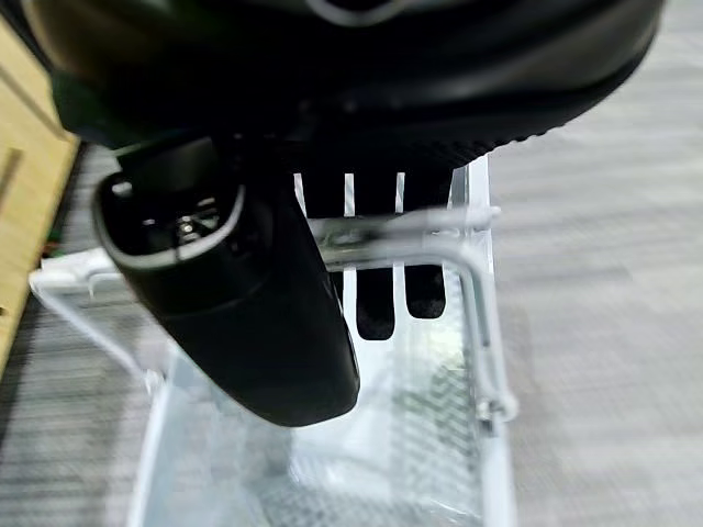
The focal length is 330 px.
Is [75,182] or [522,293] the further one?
[75,182]

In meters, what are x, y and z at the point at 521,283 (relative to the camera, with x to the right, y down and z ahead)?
(0.350, 0.022, 0.677)

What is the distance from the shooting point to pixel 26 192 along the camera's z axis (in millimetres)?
671

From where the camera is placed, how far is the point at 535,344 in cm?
61.6

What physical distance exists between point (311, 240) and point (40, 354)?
90.4cm

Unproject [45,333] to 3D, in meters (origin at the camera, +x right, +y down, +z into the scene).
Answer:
(-0.653, 0.129, 0.705)

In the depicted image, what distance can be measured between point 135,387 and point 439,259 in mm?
731

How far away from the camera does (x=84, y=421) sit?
0.616m

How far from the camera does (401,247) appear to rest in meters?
0.105

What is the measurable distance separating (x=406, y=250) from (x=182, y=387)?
0.878ft

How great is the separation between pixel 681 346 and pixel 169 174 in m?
0.832

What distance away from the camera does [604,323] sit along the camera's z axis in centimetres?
62.1

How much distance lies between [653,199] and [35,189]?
4.441 feet

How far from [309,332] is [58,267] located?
20.6 cm

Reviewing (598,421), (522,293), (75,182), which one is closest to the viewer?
(598,421)

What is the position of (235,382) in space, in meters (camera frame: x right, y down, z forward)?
(-0.026, 0.024, 0.074)

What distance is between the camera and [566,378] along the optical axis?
1.910 feet

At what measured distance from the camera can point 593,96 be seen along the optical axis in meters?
0.061

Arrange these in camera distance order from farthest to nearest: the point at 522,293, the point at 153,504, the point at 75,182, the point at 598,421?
the point at 75,182 > the point at 522,293 > the point at 598,421 > the point at 153,504

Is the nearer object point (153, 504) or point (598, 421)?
point (153, 504)

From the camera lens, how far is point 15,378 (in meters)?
0.661

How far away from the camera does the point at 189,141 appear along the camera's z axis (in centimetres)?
5.2

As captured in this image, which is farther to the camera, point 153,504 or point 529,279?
point 529,279
